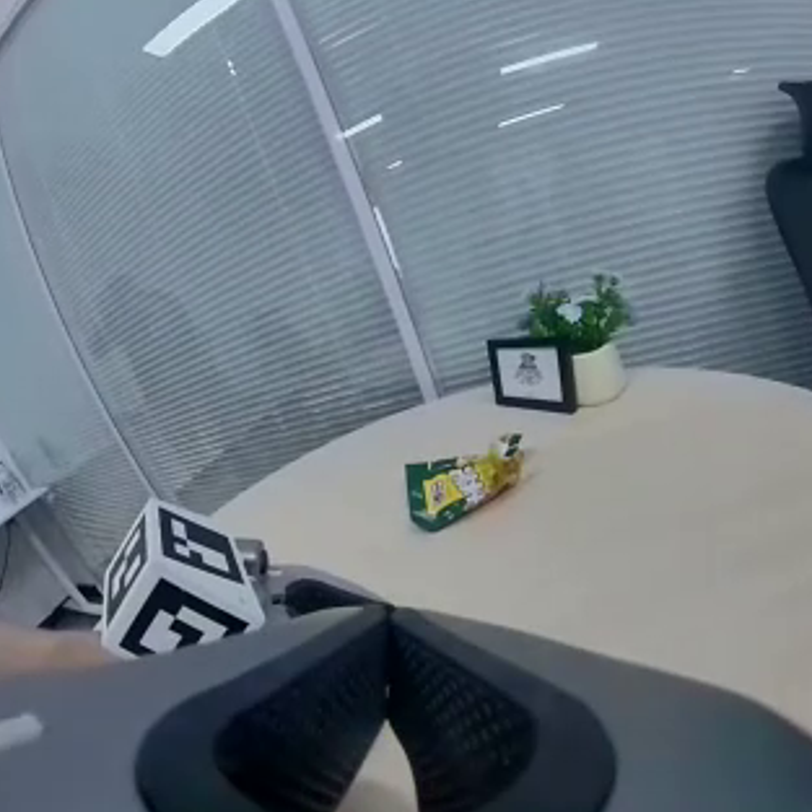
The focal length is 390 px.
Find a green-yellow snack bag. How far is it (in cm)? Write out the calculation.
Location: (465, 486)
Edges: (408, 501), (522, 468)
Apparent size = sqrt((522 - 408)^2 + (501 - 468)^2) = 119 px
True size: about 14.0 cm
Distance = focal length * true size / apparent size = 390 * 14.0 / 119 = 45.9 cm
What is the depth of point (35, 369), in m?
1.21
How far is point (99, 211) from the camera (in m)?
0.86
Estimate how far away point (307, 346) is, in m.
0.89
